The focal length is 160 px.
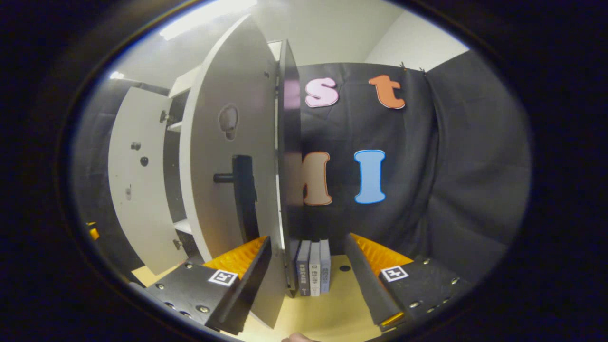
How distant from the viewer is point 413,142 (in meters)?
0.658

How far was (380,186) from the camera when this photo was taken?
73.9cm

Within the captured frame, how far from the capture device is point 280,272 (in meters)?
0.324

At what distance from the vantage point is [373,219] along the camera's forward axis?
2.523ft

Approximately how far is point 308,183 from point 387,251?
72.5 centimetres

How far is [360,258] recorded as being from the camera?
0.097 metres

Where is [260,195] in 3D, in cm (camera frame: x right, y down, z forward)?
(-7.8, 4.1, 25.5)

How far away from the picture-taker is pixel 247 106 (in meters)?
0.199

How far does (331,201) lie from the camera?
2.651 ft

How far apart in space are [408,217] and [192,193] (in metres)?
0.982

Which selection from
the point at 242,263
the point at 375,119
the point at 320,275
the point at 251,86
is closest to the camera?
the point at 242,263

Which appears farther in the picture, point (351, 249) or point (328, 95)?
point (328, 95)

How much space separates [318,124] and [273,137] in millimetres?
515

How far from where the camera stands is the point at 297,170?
52.1 cm

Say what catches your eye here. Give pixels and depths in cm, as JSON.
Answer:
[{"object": "books", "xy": [313, 268], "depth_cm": 41.4}]

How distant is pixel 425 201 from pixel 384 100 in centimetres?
70.5

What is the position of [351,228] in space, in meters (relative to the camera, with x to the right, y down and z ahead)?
(0.269, 0.356, 0.804)
